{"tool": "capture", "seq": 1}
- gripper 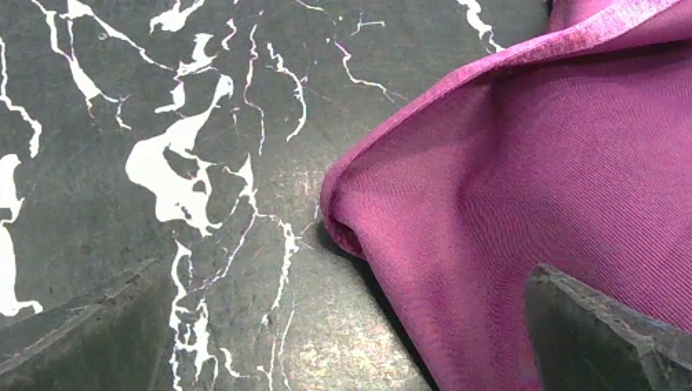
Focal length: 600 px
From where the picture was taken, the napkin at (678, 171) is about 130 millimeters away.
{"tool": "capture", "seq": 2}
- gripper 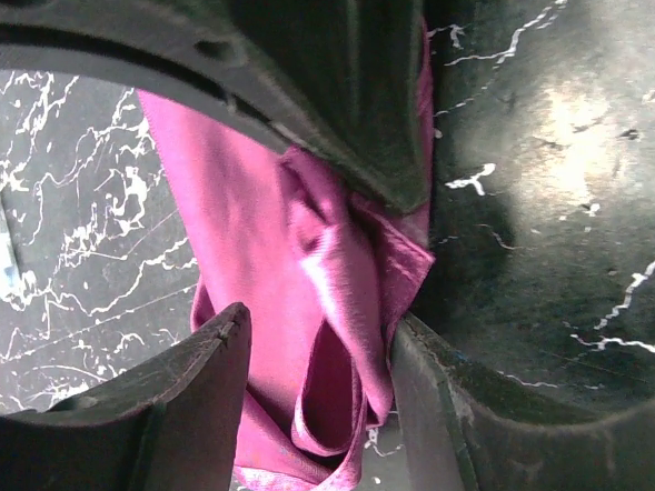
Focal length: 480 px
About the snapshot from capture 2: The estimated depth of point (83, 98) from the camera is 299 millimeters.
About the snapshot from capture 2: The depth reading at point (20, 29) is 87 millimeters.
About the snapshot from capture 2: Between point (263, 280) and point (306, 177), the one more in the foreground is point (306, 177).
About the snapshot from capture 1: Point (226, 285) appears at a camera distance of 183 millimeters.
